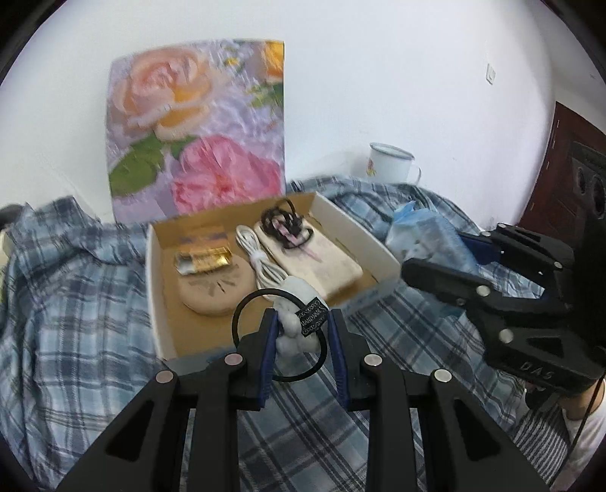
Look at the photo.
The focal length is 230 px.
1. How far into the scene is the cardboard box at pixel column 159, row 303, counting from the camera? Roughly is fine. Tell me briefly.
Close to 18 centimeters.
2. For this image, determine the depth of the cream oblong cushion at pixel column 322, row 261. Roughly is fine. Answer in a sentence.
It's about 26 centimeters away.
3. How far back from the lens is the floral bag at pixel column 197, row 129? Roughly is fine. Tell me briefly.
29 centimeters.
